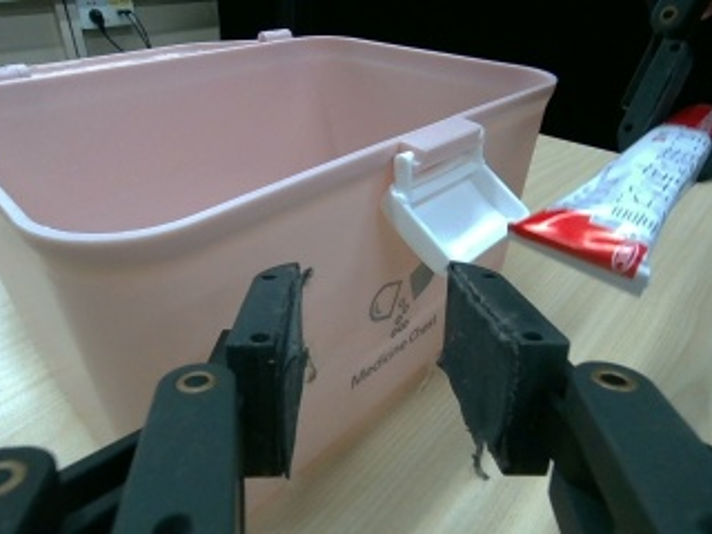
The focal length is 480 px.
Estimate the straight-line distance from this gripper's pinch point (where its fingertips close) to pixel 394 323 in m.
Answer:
0.075

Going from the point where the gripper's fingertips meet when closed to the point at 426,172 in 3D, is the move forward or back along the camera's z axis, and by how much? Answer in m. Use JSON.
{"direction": "forward", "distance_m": 0.027}

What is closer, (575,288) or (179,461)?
(179,461)

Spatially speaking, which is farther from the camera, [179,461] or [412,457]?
[412,457]

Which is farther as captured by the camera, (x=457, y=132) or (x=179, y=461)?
(x=457, y=132)

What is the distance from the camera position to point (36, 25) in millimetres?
1321

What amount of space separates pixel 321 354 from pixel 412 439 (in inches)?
2.96

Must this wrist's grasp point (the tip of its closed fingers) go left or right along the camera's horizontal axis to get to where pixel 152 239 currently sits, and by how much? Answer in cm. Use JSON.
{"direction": "left", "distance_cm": 4.5}

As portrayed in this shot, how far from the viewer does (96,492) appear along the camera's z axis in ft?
0.201

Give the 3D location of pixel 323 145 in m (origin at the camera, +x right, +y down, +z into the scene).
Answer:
(-0.022, -0.082, 0.328)

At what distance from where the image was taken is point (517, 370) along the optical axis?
7.0 cm

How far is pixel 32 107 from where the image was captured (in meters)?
0.196

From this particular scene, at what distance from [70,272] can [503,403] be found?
0.277 feet

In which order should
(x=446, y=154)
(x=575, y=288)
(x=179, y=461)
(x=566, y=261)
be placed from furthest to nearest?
(x=575, y=288), (x=446, y=154), (x=566, y=261), (x=179, y=461)

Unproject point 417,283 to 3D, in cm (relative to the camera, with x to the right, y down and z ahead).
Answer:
(2.3, 0.6, 18.5)

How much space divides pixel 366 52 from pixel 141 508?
0.928ft

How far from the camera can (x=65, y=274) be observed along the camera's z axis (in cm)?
9.5

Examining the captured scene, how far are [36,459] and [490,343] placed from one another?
0.208 feet

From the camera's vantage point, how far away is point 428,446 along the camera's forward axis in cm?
20.6

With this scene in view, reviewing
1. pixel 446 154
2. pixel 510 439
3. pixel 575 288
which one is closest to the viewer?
pixel 510 439

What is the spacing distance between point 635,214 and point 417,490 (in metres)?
0.127

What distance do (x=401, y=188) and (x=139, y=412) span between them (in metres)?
0.088

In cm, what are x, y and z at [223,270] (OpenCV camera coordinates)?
(-3.1, 0.1, 11.1)

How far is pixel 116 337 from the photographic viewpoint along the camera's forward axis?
10.6 cm

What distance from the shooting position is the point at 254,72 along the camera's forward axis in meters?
0.276

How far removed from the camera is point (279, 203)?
114mm

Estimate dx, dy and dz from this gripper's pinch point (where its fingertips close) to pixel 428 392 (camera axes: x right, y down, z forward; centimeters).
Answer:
(2.9, 5.2, 11.5)
